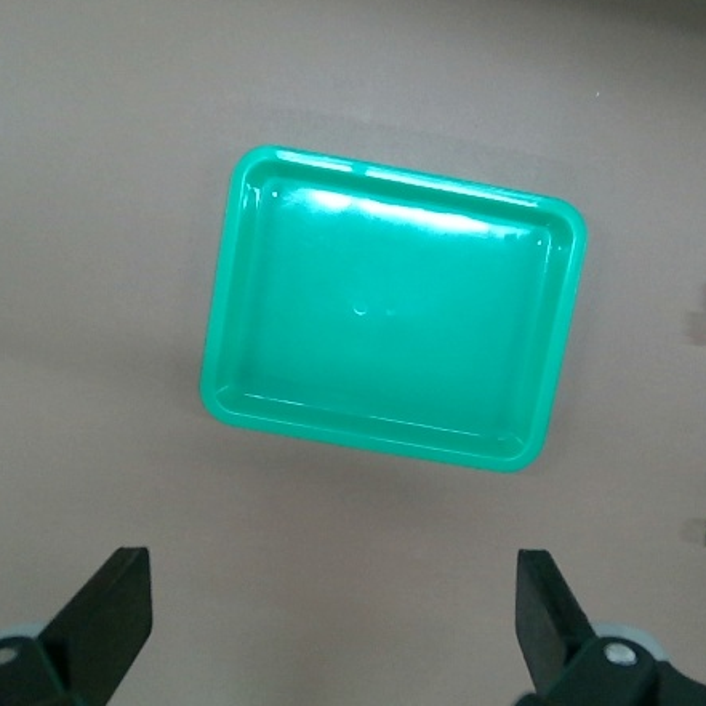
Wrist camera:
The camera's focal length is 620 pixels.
The green tray at pixel <386, 442> measures 13.1 inches across.
From the look of it, the green tray at pixel <386, 442> is 23.4 inches from the camera.
